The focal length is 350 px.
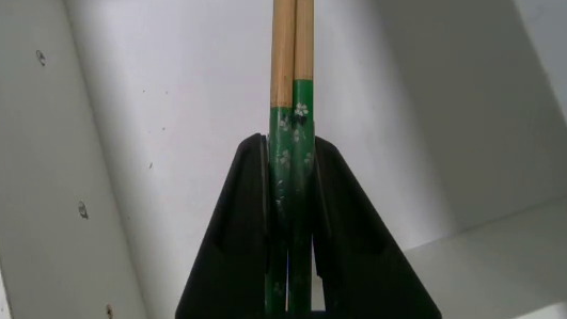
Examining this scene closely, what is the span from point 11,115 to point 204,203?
138 millimetres

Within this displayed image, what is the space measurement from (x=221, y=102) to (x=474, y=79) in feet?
0.697

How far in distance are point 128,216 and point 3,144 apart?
127 mm

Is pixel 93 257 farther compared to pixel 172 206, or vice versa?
pixel 172 206

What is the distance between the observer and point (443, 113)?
297mm

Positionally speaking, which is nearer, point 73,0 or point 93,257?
point 93,257

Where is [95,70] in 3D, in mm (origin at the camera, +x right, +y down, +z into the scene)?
(-154, -73, 274)

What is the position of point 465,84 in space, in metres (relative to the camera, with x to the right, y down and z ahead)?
(0.151, -0.063, 0.301)

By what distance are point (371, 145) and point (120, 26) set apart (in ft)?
0.749

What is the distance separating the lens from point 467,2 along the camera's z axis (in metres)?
0.309

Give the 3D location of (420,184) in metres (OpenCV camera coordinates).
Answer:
(0.108, 0.020, 0.285)

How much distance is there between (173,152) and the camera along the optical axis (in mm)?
268

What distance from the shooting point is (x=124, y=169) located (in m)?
0.268

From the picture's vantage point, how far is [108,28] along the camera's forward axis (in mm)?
278

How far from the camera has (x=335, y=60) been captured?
0.962 feet

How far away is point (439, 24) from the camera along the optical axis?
30.8cm

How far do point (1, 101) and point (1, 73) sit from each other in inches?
0.69

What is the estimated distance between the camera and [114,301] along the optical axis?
213mm

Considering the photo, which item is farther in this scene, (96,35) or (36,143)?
(96,35)

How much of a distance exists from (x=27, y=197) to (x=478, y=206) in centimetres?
30.5

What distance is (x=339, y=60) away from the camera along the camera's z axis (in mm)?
294
